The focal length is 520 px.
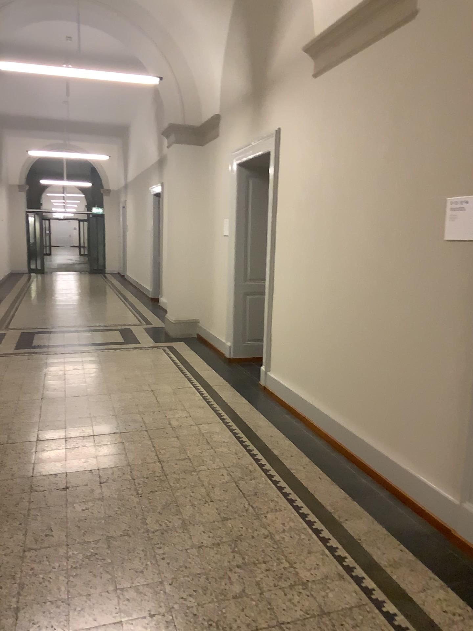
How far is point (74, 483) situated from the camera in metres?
3.16

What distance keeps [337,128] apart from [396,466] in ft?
7.86

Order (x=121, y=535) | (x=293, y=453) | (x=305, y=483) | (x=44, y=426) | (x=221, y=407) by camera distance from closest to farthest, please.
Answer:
(x=121, y=535) < (x=305, y=483) < (x=293, y=453) < (x=44, y=426) < (x=221, y=407)

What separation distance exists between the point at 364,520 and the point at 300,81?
139 inches

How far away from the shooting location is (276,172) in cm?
495

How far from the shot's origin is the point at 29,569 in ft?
7.76

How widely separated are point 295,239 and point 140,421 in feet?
6.69

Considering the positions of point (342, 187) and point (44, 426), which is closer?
point (342, 187)

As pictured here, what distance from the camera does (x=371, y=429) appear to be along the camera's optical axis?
347 centimetres

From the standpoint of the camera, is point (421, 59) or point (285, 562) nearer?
point (285, 562)

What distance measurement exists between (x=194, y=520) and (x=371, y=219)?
84.6 inches

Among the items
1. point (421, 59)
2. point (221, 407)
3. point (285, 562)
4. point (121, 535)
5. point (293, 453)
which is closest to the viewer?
point (285, 562)

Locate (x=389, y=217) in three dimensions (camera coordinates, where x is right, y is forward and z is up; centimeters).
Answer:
(96, 325, 57)

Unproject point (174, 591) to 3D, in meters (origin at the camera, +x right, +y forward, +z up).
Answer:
(-0.26, 2.25, -1.22)

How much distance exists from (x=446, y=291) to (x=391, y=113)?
120 cm

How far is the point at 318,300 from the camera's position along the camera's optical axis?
4.21 meters

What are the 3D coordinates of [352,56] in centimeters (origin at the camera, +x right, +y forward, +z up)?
(82, 366, 177)

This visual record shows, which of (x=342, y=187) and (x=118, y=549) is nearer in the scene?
(x=118, y=549)

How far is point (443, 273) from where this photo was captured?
2779 millimetres

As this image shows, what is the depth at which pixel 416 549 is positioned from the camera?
259cm

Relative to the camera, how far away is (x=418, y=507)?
9.58ft

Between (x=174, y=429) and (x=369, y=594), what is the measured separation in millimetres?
2143

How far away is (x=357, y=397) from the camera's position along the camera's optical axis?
3654 millimetres
